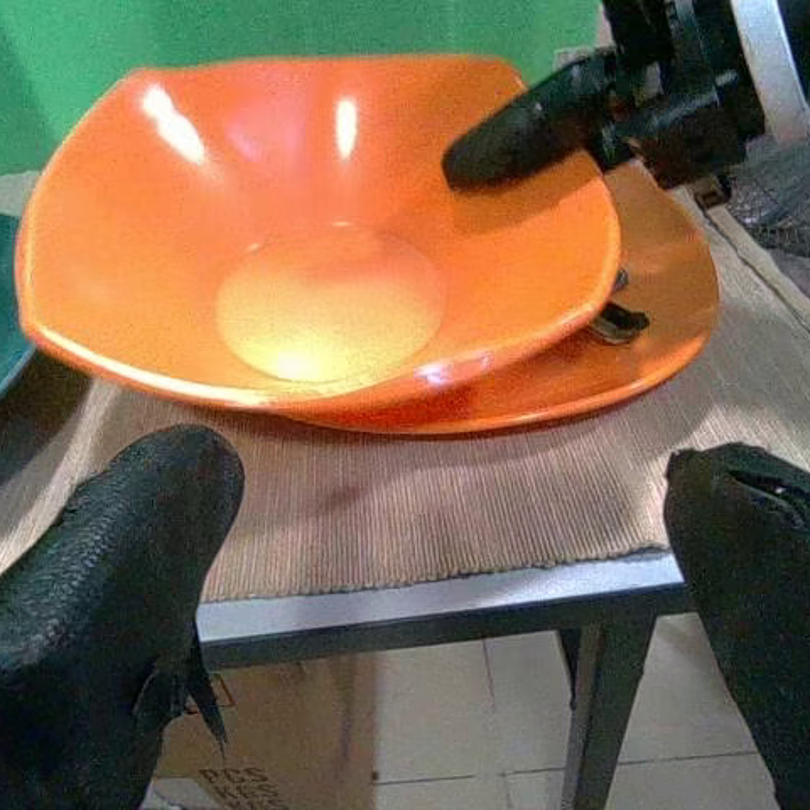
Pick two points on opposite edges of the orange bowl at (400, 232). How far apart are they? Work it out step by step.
Physical span: about 16.8 cm
Endpoints: (19, 242), (618, 227)
Span in pixels = sqrt((618 - 19)^2 + (242 - 227)^2) = 599 px
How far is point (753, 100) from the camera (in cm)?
17.3
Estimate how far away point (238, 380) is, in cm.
21.4
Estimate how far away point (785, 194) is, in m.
0.675
